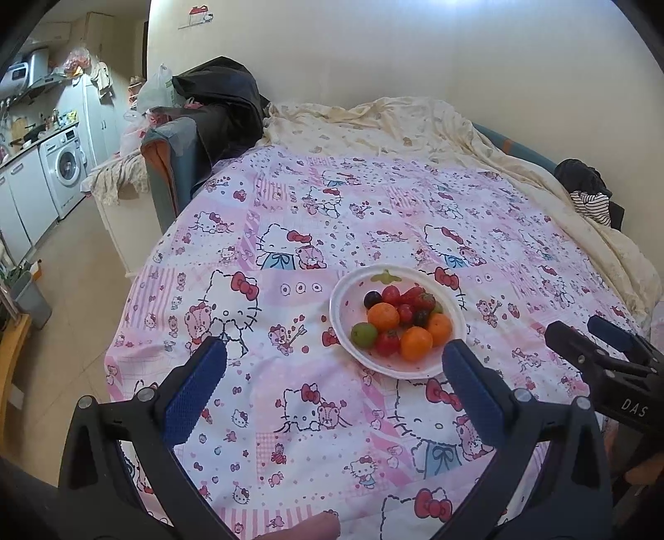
How far from the camera would you say the green fruit at pixel column 364, row 333 is in millimeters?
303 millimeters
Straight-line distance, the green fruit at pixel column 364, row 333 to the dark grape at pixel column 372, row 298 in millimeters?
67 millimeters
Say the depth of the plate at pixel column 342, row 332. Give it in millimeters.
306 millimeters
camera to the patterned bedspread at pixel column 374, row 207 distance pls
Give it in millimeters.
575 millimeters
For this image, is the camera closer to the dark grape at pixel column 372, row 298 or not, when compared with the spot at pixel column 256, row 358?
no
